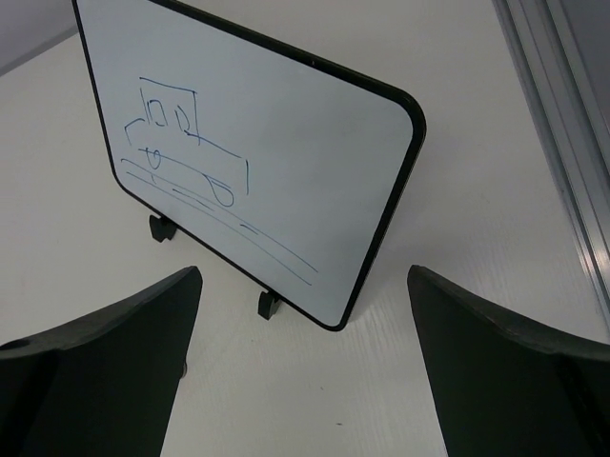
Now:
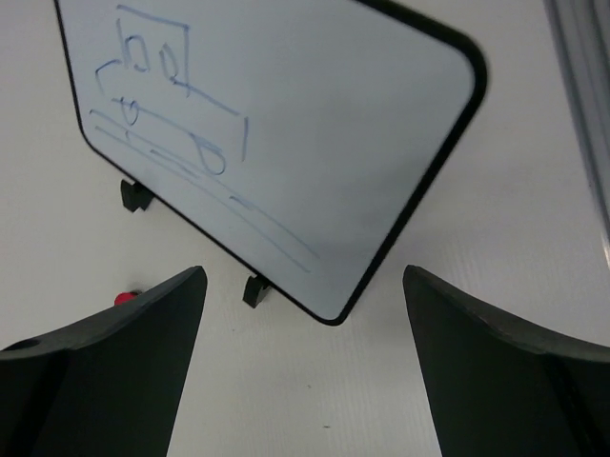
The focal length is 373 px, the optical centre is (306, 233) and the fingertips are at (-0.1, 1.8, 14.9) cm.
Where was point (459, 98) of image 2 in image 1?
[406, 140]
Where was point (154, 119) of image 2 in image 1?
[174, 164]
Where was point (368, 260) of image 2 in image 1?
[357, 270]
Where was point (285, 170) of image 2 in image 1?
[282, 200]
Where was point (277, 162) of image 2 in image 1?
[275, 194]
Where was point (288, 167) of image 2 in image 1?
[284, 197]
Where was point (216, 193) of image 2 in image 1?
[229, 222]
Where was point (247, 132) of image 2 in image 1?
[248, 172]
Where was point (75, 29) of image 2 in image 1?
[107, 95]
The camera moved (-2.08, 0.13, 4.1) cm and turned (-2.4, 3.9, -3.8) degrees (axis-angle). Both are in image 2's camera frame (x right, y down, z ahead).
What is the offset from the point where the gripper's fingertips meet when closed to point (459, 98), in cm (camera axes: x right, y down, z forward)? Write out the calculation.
In image 1: (406, 140)
Lens distortion: small
Corrected for the turn = (406, 140) rotated by (2.4, -3.9, 3.8) degrees = (387, 131)
Parallax in x = 387 − 459 = -72 px
Pixels from centre = 387 − 306 = 81 px
Depth = (focal length × move right − pixels from centre × move ahead) / parallax = (373 × (-2.08) − 81 × 4.1) / (-72) = (-775.84 − 332.1) / (-72) = -1107.94 / (-72) = 15.4 cm
Right of the camera = (x − centre x) × depth / focal length = (459 − 306) × 15.4 / 373 = 6.3 cm
Down from the camera = (y − centre y) × depth / focal length = (98 − 233) × 15.4 / 373 = -5.6 cm
Offset = (right, down, depth) − fingertips = (6.3, -5.6, 15.4) − (-0.1, 1.8, 14.9) = (6.4, -7.4, 0.5) cm
Between the fingers? no
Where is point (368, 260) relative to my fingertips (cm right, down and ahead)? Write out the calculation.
In image 1: (357, 270)
Lens distortion: small
Corrected for the turn = (357, 270) rotated by (2.4, -3.9, 3.8) degrees = (329, 257)
Parallax in x = 329 − 368 = -39 px
Pixels from centre = 329 − 306 = 23 px
Depth = (focal length × move right − pixels from centre × move ahead) / parallax = (373 × (-2.08) − 23 × 4.1) / (-39) = (-775.84 − 94.3) / (-39) = -870.14 / (-39) = 22.3 cm
Right of the camera = (x − centre x) × depth / focal length = (368 − 306) × 22.3 / 373 = 3.7 cm
Down from the camera = (y − centre y) × depth / focal length = (260 − 233) × 22.3 / 373 = 1.6 cm
Offset = (right, down, depth) − fingertips = (3.7, 1.6, 22.3) − (-0.1, 1.8, 14.9) = (3.8, -0.2, 7.4) cm
Between the fingers? no
